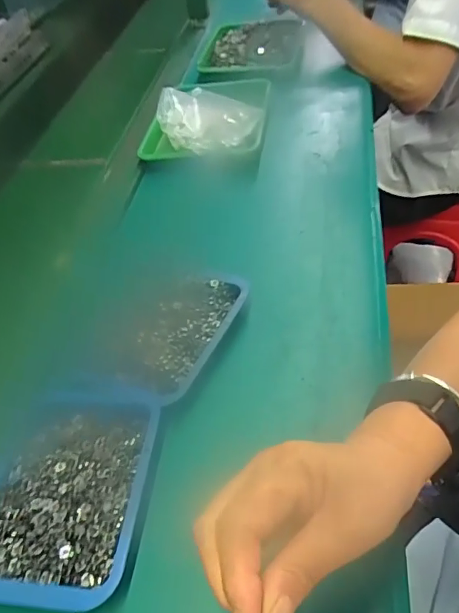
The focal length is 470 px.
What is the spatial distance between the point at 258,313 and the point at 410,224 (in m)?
0.81

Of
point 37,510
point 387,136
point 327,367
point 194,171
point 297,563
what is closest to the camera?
point 297,563

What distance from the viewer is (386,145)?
1039 millimetres

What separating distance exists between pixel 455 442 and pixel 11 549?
11.54 inches

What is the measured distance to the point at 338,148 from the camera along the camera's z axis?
0.66 m

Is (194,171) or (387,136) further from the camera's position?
(387,136)

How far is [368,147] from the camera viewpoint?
2.202 ft

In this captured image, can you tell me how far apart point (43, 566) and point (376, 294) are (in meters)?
0.36

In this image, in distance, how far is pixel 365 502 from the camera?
21.0cm

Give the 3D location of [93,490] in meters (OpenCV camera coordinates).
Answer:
(-0.097, 0.131, 0.324)

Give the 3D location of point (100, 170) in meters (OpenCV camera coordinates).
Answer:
(-0.182, -0.189, 0.698)

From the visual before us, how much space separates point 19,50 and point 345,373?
106.3cm

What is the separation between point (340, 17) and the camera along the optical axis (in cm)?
90.5

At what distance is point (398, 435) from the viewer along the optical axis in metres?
0.28

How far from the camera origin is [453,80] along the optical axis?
0.88 m

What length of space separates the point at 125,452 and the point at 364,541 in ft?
0.67

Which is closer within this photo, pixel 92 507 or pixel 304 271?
pixel 92 507

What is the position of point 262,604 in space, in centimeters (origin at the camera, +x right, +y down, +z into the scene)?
(1.3, 11.7, 17.3)

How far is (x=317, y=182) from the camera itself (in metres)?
0.65

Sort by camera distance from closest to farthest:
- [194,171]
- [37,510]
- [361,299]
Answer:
[37,510] → [361,299] → [194,171]

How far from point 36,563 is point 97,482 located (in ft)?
0.21

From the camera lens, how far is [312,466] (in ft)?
0.67

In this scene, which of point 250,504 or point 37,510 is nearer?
point 250,504
